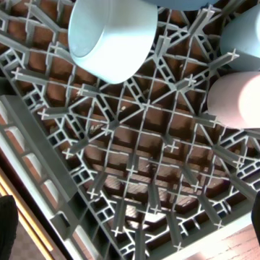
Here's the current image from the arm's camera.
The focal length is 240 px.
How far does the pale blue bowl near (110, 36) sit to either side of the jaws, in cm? Just about 2 centimeters left.
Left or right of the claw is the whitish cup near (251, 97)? Right, no doubt.
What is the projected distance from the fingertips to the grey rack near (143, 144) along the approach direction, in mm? It's 237 millimeters.
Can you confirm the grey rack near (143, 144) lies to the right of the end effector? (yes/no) Yes
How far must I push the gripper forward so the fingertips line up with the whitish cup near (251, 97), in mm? 160 millimeters.
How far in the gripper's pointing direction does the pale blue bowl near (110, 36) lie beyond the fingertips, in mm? Roughly 173 millimeters ahead of the tips.
